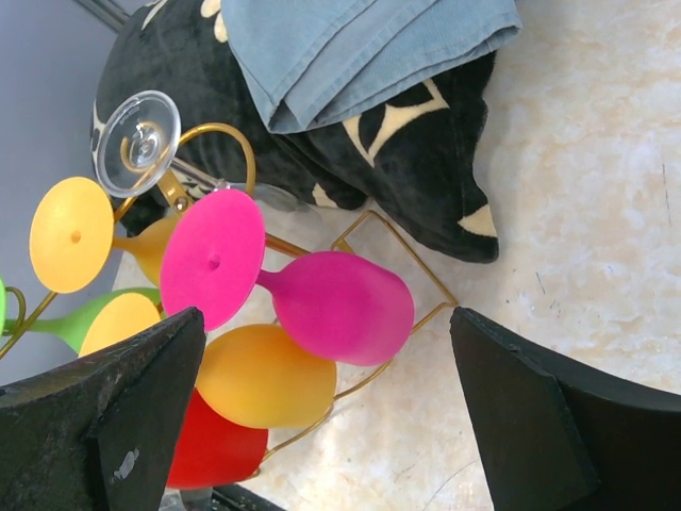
[request] Work out how far point (563, 392) is from the camera's viewpoint.
A. 2 centimetres
B. 3 centimetres
C. 5 centimetres
D. 8 centimetres
[reply] D
[request] Ranking point (172, 200) and point (263, 34) by distance from the camera, which comes out farther?
A. point (172, 200)
B. point (263, 34)
[reply] B
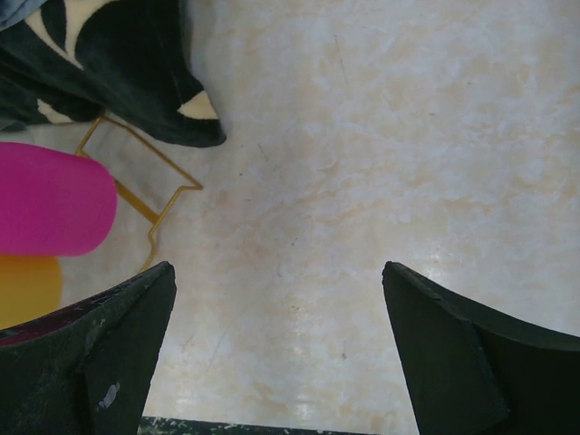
[request] Work out how far point (512, 150) is from the camera's viewpoint.
A. 55 centimetres
B. 26 centimetres
C. 38 centimetres
[reply] C
[request] Ranking point (488, 44) and point (517, 322) by distance from the camera, which comes out farther?
A. point (488, 44)
B. point (517, 322)
[reply] A
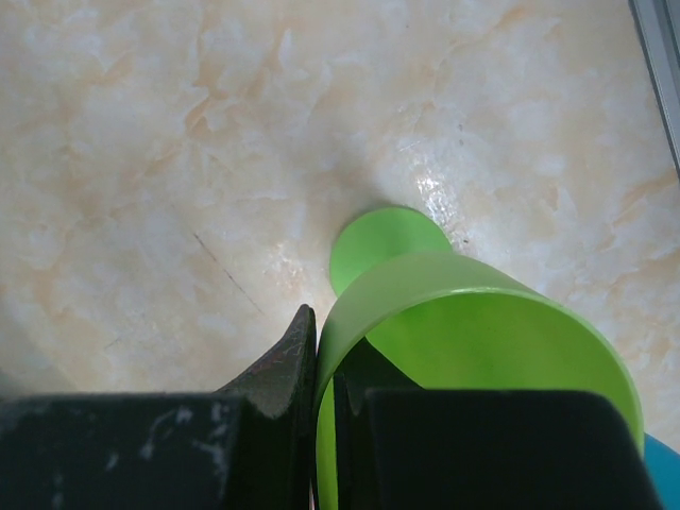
[request] Work out how far point (587, 307) is from the camera's viewpoint.
A. 12 centimetres
B. 8 centimetres
C. 18 centimetres
D. 27 centimetres
[reply] D
[request] Ranking point (426, 77) and point (170, 419) by distance from the camera, which comes out farther?
A. point (426, 77)
B. point (170, 419)
[reply] A
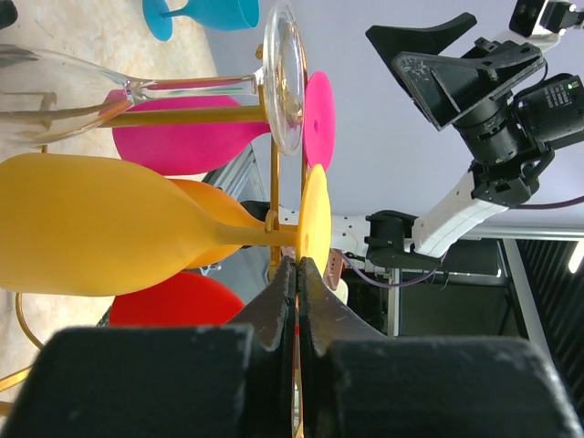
[request] Work out how far point (346, 72) is from the camera's viewpoint.
A. 157 centimetres
B. 38 centimetres
C. 77 centimetres
[reply] C
[request] Ranking point (183, 71) and point (519, 302) by distance from the camera, which comes out farther?
A. point (519, 302)
B. point (183, 71)
[reply] A
